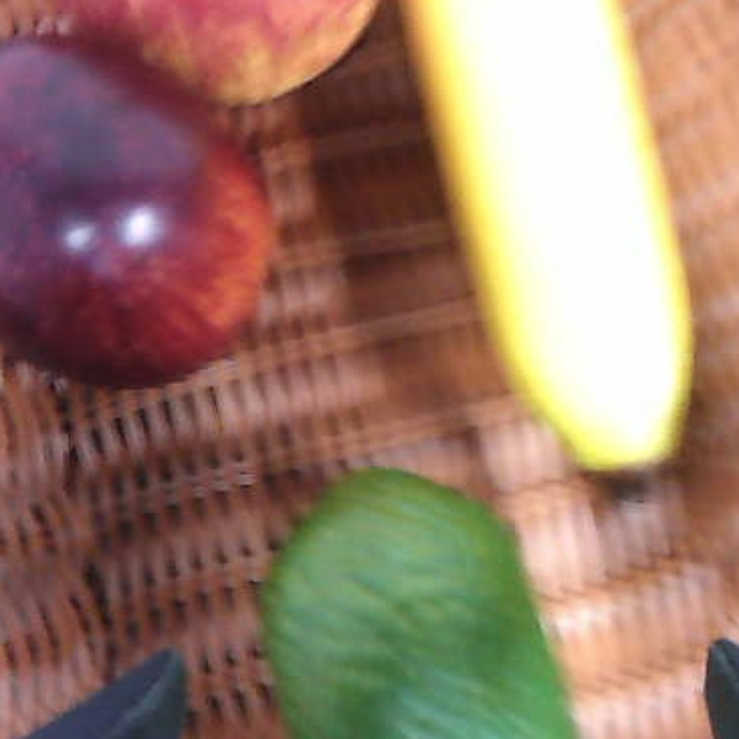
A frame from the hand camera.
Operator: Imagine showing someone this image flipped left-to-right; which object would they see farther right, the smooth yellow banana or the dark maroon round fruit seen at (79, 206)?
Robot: the dark maroon round fruit
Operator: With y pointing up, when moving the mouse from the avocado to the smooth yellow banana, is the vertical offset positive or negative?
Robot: positive
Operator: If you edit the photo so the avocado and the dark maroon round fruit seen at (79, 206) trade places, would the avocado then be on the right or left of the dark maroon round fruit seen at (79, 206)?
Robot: left
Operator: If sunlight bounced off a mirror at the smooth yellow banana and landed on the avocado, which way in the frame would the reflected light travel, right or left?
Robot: left
